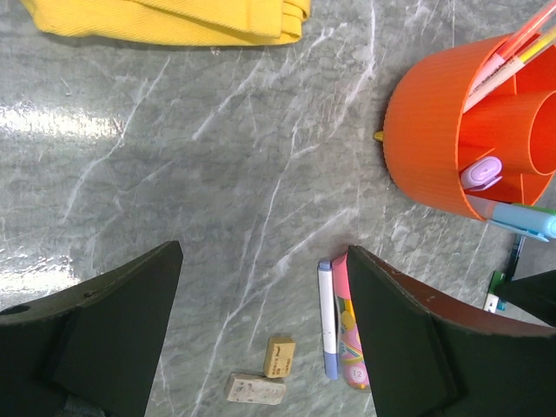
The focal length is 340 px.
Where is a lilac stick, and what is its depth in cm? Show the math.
Location: (479, 175)
Edge pixels: (475, 162), (489, 187)
Size in the image = √((489 - 475)² + (187 - 162)²) = 29 px
Actual size ≈ 2.0 cm
Distance from the camera = focal length · actual size / size in the image = 340 · 2.0 / 29 = 23.4 cm
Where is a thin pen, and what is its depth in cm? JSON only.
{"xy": [327, 317], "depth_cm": 32.2}
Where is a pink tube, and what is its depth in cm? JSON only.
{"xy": [351, 351], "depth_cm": 30.8}
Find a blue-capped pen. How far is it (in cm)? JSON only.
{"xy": [525, 223], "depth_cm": 23.7}
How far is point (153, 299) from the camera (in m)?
0.117
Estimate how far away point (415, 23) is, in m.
0.326
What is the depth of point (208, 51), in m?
0.246
